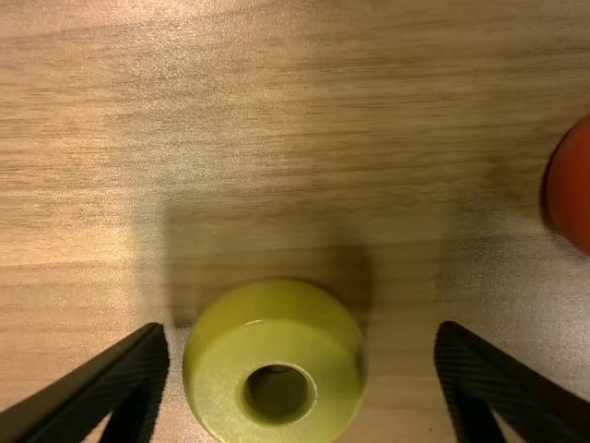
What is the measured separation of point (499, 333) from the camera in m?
0.108

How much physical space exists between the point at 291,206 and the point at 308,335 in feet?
0.106

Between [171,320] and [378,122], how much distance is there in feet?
0.255

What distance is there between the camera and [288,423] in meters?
0.090

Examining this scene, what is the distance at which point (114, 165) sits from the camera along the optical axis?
8.9cm

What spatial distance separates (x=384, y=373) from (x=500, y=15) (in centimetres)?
10.1

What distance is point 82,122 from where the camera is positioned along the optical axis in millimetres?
85

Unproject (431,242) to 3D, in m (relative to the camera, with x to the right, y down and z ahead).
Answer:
(0.036, 0.006, 0.098)

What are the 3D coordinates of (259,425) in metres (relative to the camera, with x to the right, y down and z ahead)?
(-0.010, 0.052, 0.089)

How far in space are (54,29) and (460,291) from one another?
121mm

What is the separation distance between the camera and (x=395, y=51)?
83 mm

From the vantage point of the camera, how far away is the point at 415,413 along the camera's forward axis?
116mm

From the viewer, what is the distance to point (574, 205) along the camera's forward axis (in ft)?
0.270

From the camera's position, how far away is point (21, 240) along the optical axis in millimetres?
94
